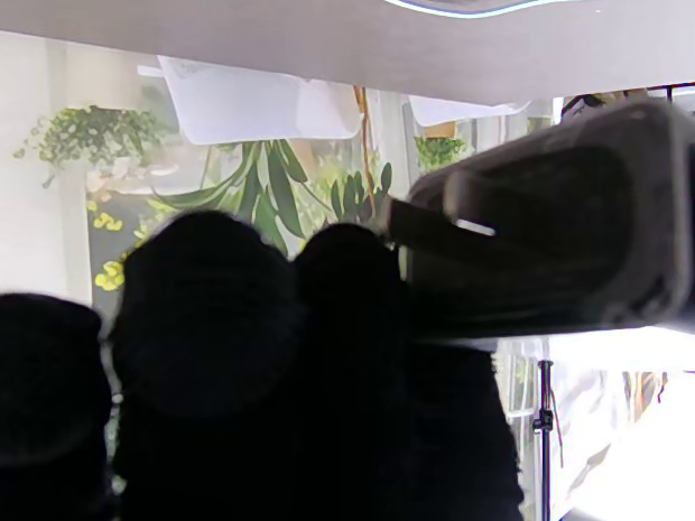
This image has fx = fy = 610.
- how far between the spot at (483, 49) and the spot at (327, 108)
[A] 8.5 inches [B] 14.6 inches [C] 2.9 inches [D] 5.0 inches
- A
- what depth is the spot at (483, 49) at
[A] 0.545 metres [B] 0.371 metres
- A
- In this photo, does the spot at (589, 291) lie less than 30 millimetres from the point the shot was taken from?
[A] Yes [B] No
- B
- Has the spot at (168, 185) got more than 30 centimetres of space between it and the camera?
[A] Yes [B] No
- A
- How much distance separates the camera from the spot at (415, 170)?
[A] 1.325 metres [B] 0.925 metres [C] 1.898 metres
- B
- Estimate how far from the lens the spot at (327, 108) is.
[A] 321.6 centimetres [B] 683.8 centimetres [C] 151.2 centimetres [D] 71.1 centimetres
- D
